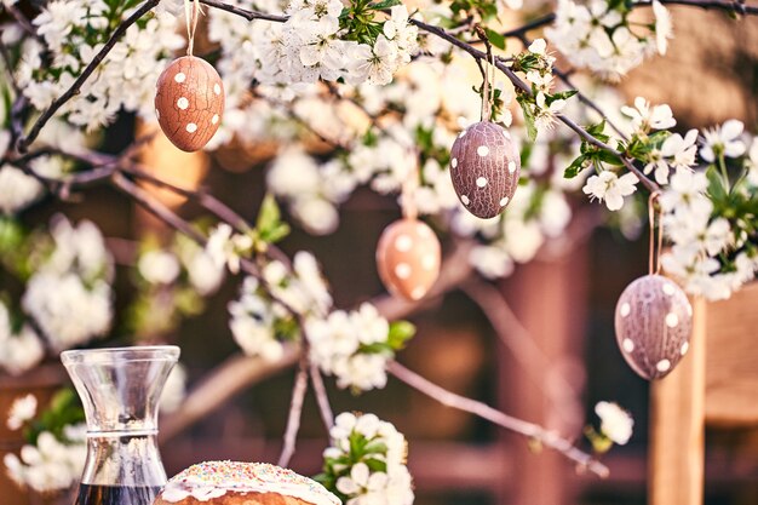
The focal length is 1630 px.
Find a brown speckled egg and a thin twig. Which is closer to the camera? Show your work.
Brown speckled egg: at (653, 326), depth ~ 88.9 cm
Thin twig: at (499, 419), depth ~ 110.5 cm
Depths: 88.9 < 110.5
Closer to the camera: brown speckled egg
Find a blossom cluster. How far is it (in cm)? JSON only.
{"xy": [688, 194], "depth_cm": 90.4}
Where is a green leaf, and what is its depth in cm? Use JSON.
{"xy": [270, 222], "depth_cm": 113.9}
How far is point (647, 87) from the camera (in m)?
1.522
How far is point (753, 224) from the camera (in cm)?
90.7
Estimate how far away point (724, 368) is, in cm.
114.6
